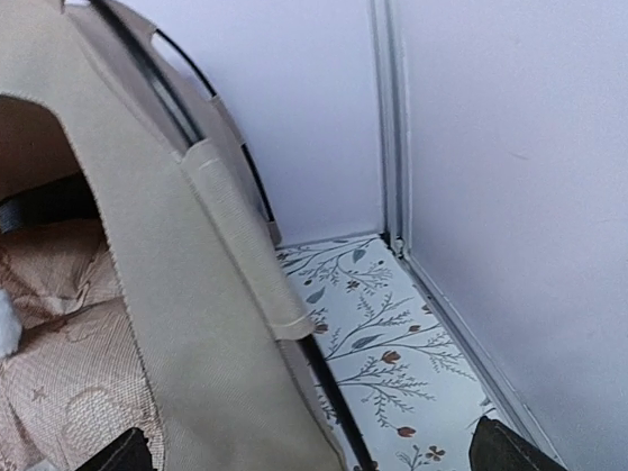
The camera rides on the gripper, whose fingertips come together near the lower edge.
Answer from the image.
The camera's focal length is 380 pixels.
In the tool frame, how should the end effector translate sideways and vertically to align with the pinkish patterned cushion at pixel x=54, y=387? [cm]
Left: 13.7 cm; down: 4.7 cm.

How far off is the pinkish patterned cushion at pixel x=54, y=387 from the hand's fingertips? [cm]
15.6 cm.

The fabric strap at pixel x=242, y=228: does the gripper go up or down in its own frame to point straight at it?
Up.

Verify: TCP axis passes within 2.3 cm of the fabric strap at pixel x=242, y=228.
No.

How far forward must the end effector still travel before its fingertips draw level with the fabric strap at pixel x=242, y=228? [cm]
5.0 cm.

